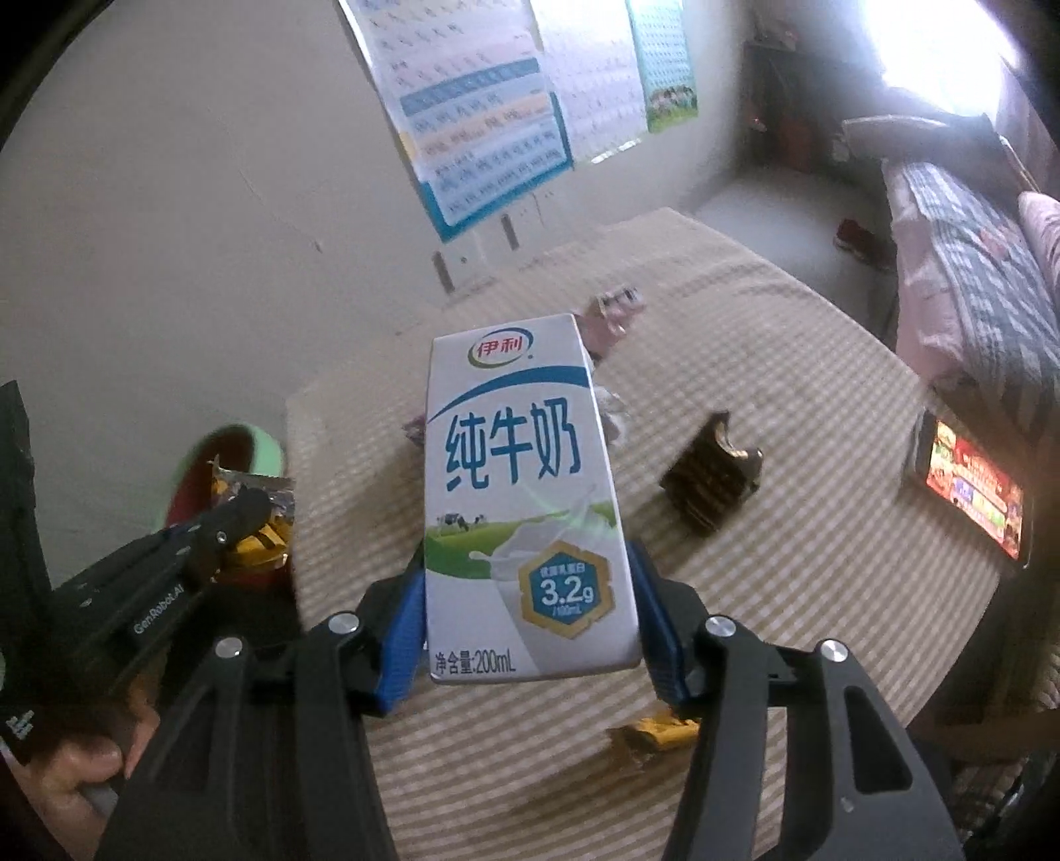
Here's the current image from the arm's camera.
### Give your best guess for how wide the milk carton is. Give it in inches. No need to be exact.
2 in.

### Report the depth value at the milk carton. Give it in inches. No need to be exact.
4 in.

